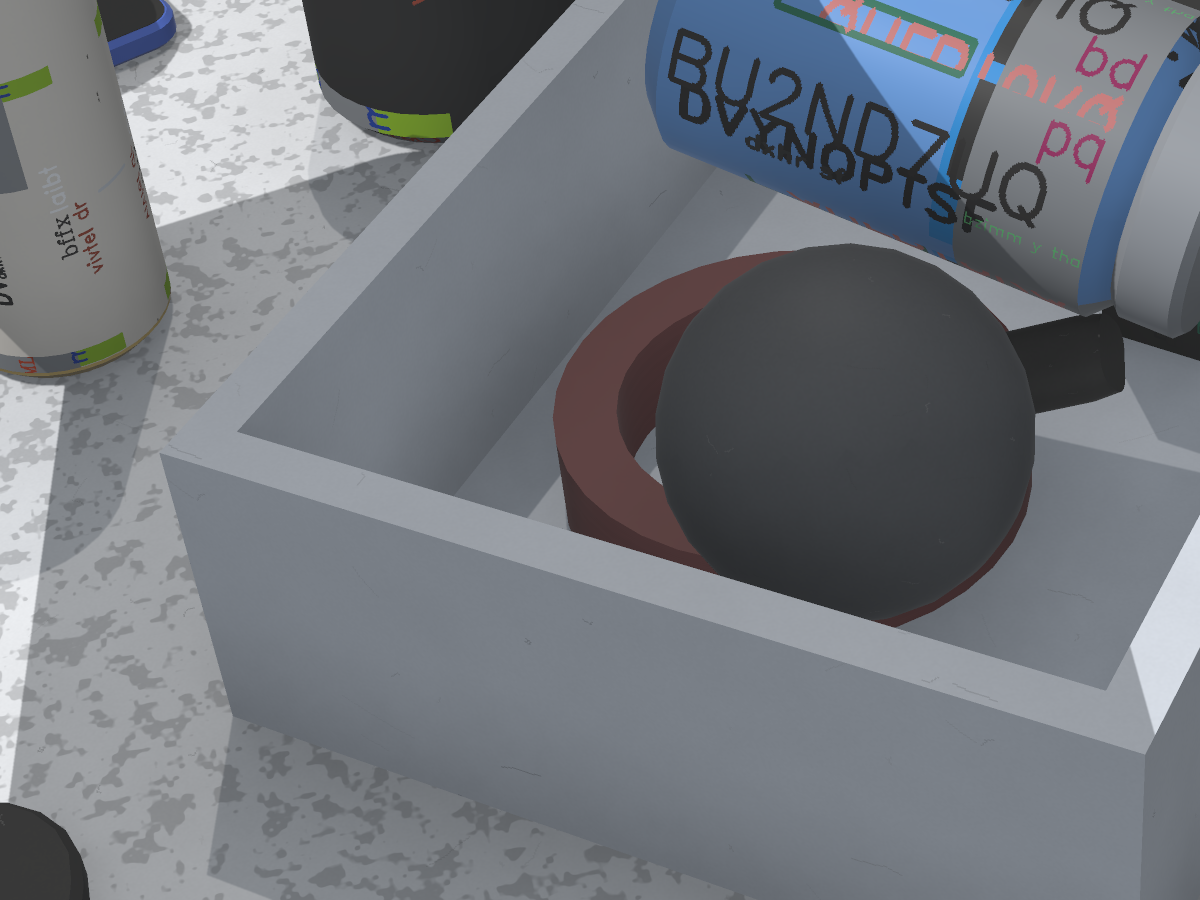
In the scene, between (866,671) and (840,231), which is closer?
(866,671)

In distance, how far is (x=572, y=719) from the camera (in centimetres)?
53.3

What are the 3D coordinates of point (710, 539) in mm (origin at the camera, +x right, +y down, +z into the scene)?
(21, 17, 529)

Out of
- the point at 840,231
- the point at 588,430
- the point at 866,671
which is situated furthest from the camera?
the point at 840,231

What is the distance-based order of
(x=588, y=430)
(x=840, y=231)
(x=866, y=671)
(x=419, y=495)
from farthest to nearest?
(x=840, y=231), (x=588, y=430), (x=419, y=495), (x=866, y=671)

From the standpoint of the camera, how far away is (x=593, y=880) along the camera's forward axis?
1.802 ft

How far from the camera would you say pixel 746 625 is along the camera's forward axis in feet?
1.613

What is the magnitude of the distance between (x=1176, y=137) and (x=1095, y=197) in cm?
1.9

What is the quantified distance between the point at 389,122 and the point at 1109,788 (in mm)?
332

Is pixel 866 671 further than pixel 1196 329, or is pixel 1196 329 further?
pixel 1196 329

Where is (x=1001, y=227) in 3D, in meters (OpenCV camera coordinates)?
(0.079, -0.044, 0.551)

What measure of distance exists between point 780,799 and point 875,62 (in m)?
0.146

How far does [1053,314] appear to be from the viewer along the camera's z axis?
659mm

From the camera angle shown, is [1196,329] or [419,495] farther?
[1196,329]

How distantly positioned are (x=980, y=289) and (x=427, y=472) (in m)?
0.145

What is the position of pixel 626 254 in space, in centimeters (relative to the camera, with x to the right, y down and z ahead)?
(0.6, -4.8, 68.2)

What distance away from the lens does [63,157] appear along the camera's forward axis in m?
0.643

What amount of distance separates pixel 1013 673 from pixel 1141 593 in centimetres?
12.0

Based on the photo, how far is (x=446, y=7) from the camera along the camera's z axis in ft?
2.322

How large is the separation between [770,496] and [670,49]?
107 mm

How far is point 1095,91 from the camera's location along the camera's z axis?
53.7 cm

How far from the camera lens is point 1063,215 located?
0.542 metres

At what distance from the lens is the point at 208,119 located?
76.2 cm
